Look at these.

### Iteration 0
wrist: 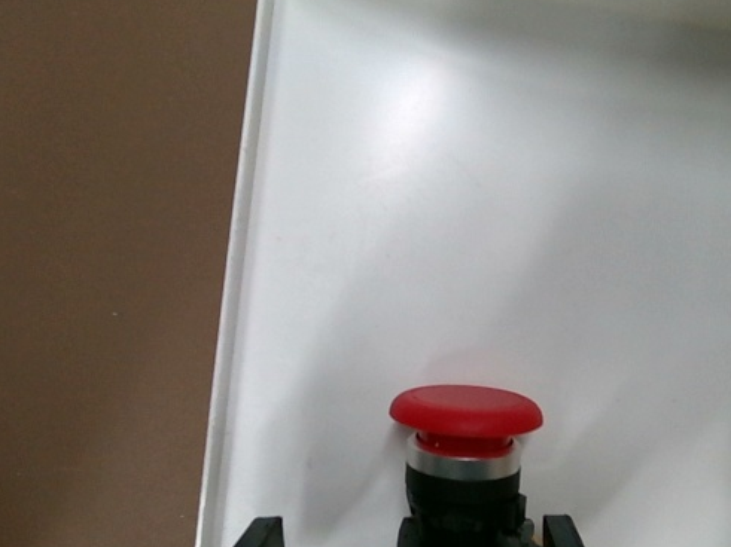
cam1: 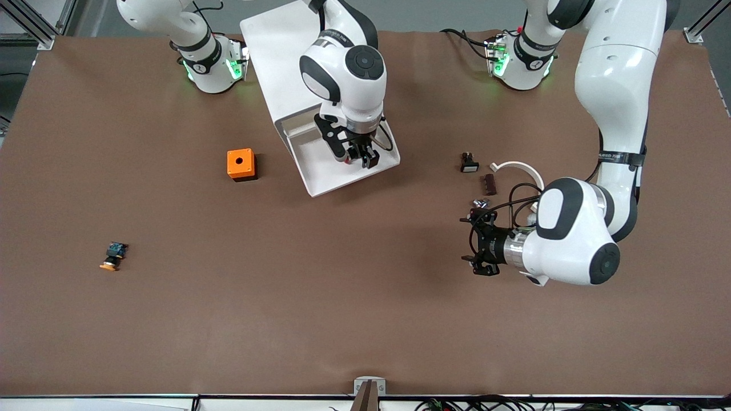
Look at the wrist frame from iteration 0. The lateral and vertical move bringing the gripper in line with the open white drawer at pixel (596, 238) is 5.3 cm to the right and 8.5 cm up.

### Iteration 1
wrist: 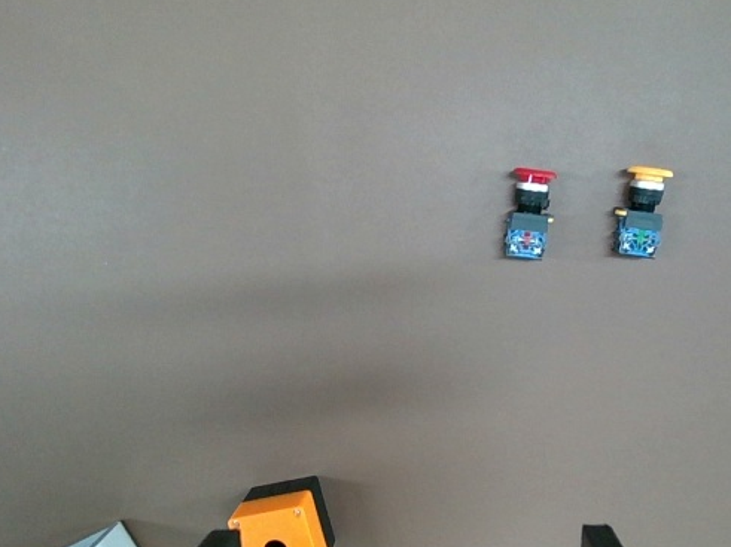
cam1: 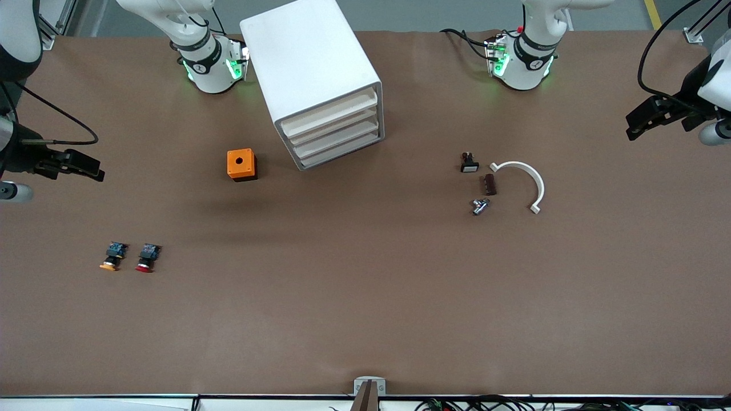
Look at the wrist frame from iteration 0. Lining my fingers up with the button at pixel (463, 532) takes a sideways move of 1.4 cm to the right.
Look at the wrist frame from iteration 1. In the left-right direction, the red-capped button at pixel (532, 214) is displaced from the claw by 8.5 cm to the right.
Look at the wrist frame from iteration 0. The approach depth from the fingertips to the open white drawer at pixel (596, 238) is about 1.0 cm.
